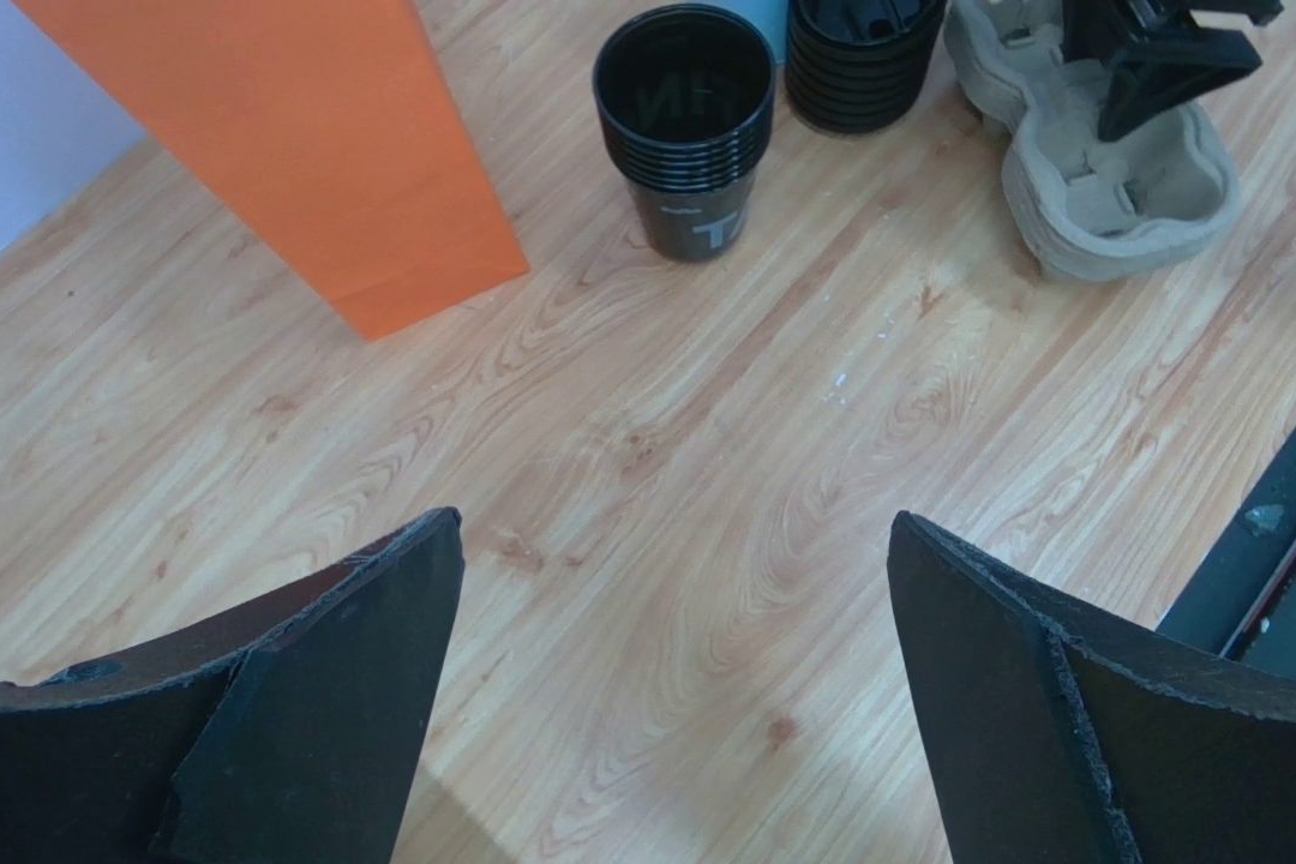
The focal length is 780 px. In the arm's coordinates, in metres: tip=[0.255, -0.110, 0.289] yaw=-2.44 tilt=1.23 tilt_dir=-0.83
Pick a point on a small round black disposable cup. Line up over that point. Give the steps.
Small round black disposable cup: pixel (684, 79)
Spot straight below the gripper: (726, 659)
Gap right in the image: about -0.016 m
Gap up in the image: about 0.299 m
Image right, in the arm's axes = (cos(yaw), sin(yaw)) = (cos(-2.44), sin(-2.44)) = (-0.764, -0.645)
Image up, in the arm's axes = (-sin(yaw), cos(yaw)) = (0.645, -0.764)
Move = gap right * image right + gap up * image up = -0.016 * (-0.764, -0.645) + 0.299 * (0.645, -0.764) = (0.205, -0.218) m
New position = tip + move = (0.255, -0.110) + (0.205, -0.218) = (0.460, -0.328) m
Length of the move = sqrt(0.205^2 + (-0.218)^2) = 0.299 m
Already lined up (within 0.02 m)? 0.299 >= 0.02, so no
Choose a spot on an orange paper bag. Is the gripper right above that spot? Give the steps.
Orange paper bag: pixel (289, 94)
Spot straight below the gripper: (726, 659)
Gap right in the image: about -0.168 m
Gap up in the image: about 0.206 m
Image right, in the arm's axes = (cos(yaw), sin(yaw)) = (cos(-2.44), sin(-2.44)) = (-0.764, -0.645)
Image up, in the arm's axes = (-sin(yaw), cos(yaw)) = (0.645, -0.764)
Move = gap right * image right + gap up * image up = -0.168 * (-0.764, -0.645) + 0.206 * (0.645, -0.764) = (0.261, -0.049) m
New position = tip + move = (0.255, -0.110) + (0.261, -0.049) = (0.516, -0.159) m
Length of the move = sqrt(0.261^2 + (-0.049)^2) = 0.266 m
Lined up (within 0.02 m)? 0.266 >= 0.02, so no
